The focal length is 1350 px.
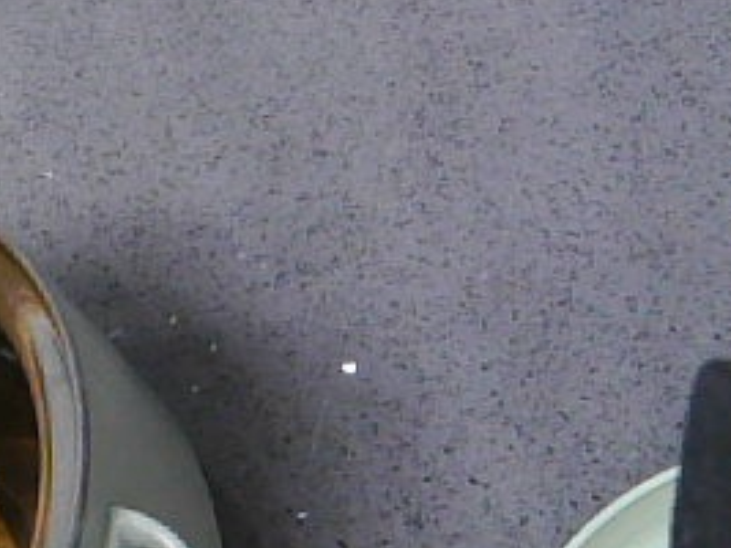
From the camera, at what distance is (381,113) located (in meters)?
0.586

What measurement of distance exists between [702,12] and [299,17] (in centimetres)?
18.1

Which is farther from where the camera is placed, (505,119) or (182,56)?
(182,56)

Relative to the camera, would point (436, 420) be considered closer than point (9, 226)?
Yes

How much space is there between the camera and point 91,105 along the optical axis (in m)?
0.628

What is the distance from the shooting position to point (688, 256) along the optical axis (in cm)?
51.2

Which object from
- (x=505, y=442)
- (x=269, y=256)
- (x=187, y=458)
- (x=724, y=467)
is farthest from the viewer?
(x=269, y=256)

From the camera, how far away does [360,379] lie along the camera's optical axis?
0.516 metres

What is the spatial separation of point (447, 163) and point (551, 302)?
8.2 cm

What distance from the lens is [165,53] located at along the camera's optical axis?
63.6cm

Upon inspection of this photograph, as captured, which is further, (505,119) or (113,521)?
(505,119)

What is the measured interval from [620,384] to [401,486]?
8.4 cm

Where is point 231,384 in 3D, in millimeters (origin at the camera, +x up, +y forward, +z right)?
(-42, 527, -52)

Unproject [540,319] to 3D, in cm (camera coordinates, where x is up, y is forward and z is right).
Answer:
(-1.6, 51.2, 6.4)

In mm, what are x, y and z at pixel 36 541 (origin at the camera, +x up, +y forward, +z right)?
(-67, 350, -83)

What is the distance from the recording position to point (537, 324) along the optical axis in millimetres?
511

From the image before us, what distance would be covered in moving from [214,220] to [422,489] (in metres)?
0.155

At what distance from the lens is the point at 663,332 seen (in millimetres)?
497

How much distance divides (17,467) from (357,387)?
0.440 feet

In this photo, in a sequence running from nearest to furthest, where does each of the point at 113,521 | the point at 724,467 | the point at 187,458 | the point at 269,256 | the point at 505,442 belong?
the point at 724,467 → the point at 113,521 → the point at 187,458 → the point at 505,442 → the point at 269,256

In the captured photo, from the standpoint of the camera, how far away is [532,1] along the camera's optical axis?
0.602m

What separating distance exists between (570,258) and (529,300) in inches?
0.93

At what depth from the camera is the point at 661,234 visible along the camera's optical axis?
52.0 cm
